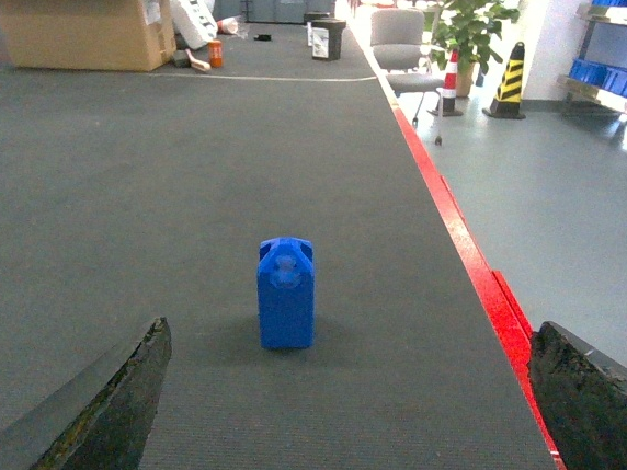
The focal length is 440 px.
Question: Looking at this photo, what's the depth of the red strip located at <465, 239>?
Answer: roughly 55.4cm

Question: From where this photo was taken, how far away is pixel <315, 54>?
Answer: roughly 166.2cm

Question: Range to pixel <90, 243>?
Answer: roughly 51.9cm

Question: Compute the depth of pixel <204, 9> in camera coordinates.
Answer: roughly 194.4cm

